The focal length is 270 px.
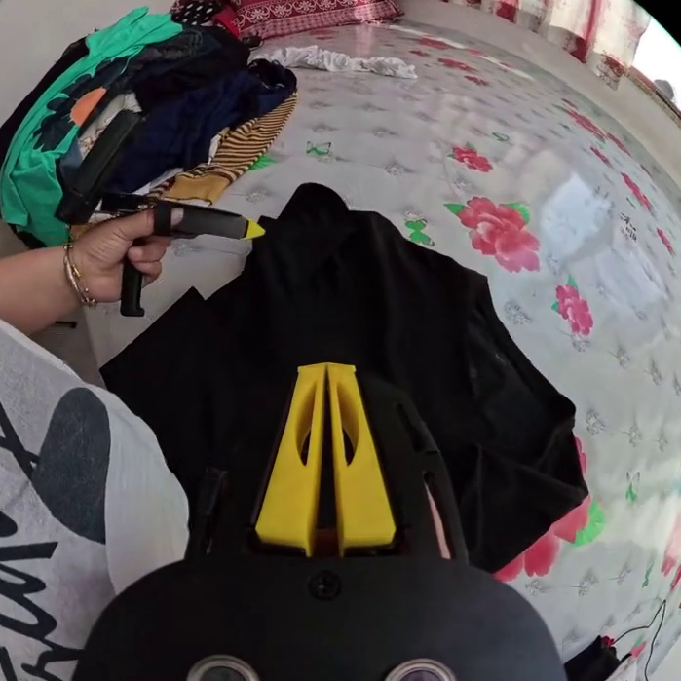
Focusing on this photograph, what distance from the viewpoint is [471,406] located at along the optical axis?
299mm

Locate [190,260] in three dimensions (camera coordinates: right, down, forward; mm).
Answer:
(-228, -130, 376)

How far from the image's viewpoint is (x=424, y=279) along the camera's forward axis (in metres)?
0.347

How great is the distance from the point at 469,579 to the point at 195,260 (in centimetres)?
45.3

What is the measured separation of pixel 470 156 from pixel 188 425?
27.06 inches

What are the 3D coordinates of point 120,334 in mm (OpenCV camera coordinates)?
(-336, -19, 336)

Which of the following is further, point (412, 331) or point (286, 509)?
point (412, 331)

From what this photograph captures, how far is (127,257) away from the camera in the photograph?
0.206m

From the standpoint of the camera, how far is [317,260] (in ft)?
1.138

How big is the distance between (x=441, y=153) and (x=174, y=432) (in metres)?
0.661

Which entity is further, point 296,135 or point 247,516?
point 296,135

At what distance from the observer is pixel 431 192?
0.423 m

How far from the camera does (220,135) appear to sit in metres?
0.472

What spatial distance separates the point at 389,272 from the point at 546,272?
278mm

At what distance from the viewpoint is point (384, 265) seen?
34.4cm

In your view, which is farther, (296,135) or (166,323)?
(296,135)

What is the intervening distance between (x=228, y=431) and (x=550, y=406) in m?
0.410

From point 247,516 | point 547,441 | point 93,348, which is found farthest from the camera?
point 93,348

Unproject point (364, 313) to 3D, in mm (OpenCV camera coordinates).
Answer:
(29, -33, 330)

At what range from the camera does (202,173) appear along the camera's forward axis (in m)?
0.429

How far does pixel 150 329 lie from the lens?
32.1 centimetres

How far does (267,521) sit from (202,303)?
34.4 centimetres

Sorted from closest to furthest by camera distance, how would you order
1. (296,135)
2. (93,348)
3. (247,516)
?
(247,516) < (93,348) < (296,135)
